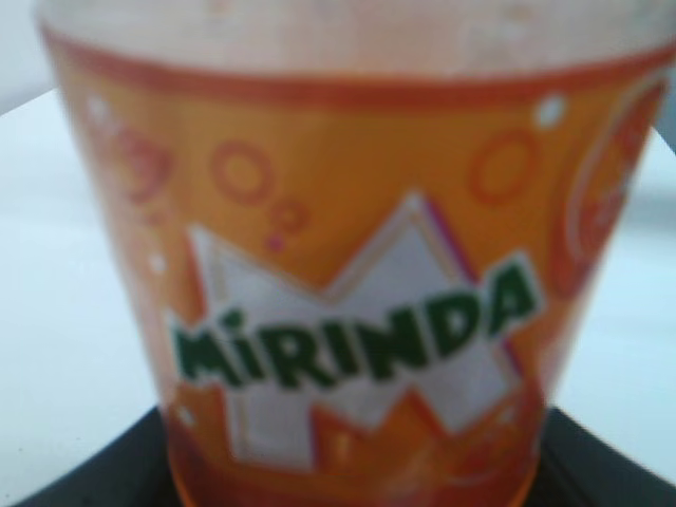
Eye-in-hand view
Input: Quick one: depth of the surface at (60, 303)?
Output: About 26.9 centimeters
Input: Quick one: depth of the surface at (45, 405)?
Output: About 22.1 centimeters
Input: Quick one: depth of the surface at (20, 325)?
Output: About 25.7 centimeters
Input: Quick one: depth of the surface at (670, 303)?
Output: About 26.3 centimeters
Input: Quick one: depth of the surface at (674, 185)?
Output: About 35.0 centimeters
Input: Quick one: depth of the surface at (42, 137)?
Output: About 41.2 centimeters
